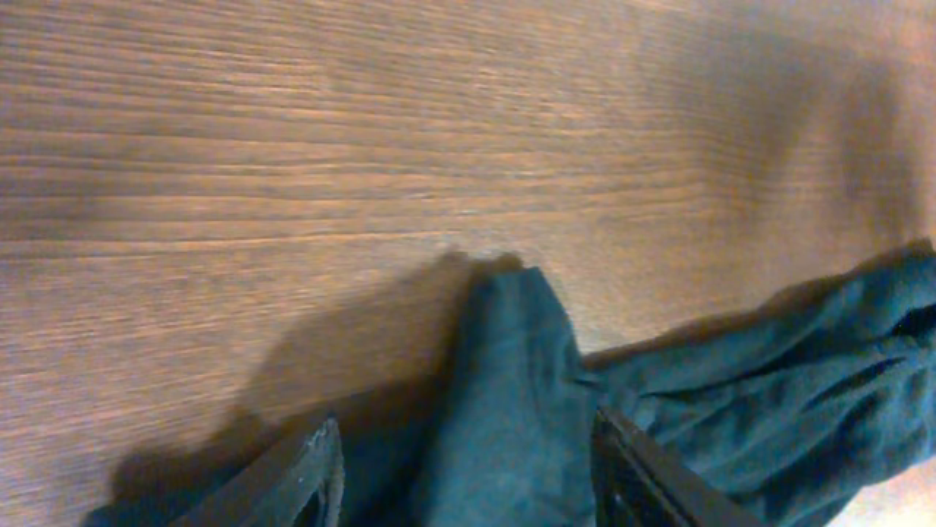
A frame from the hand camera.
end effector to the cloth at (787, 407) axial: 13.8 cm.
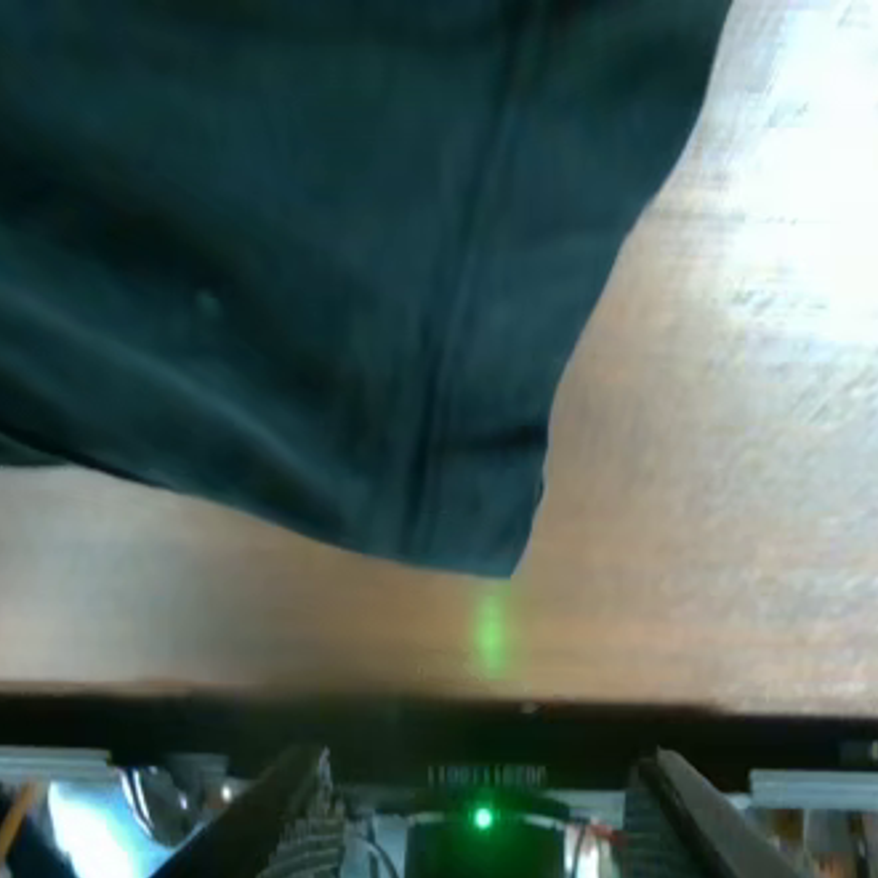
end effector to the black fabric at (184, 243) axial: 5.9 cm.
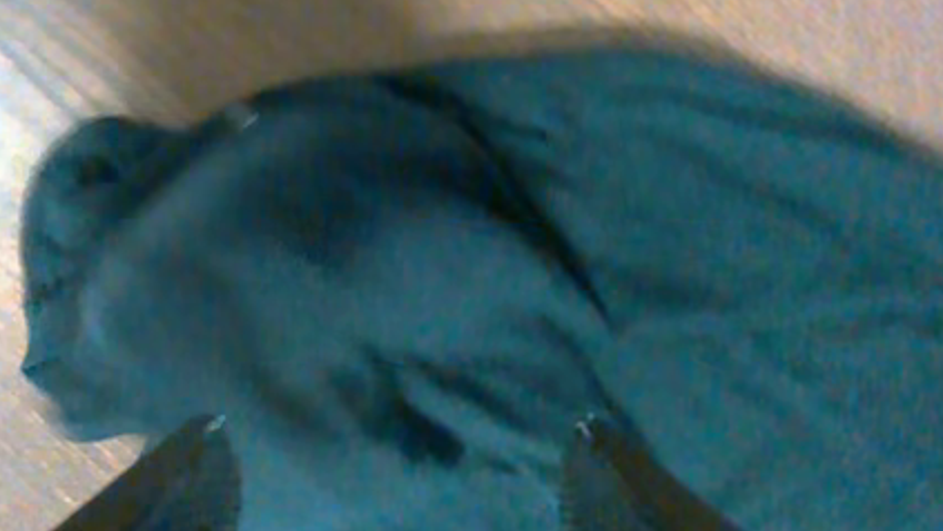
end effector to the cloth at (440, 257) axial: 18.8 cm.
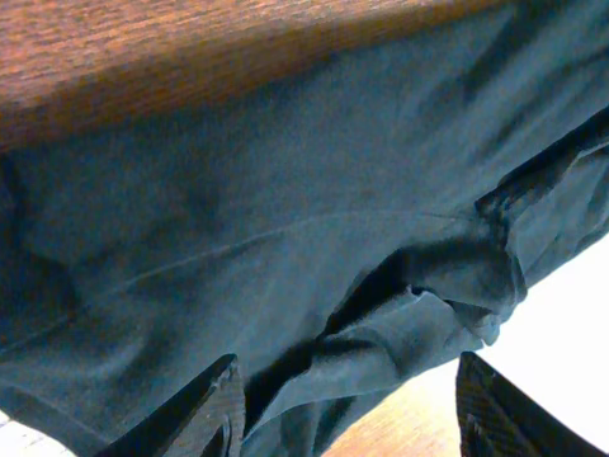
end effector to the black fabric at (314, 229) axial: 6.2 cm.
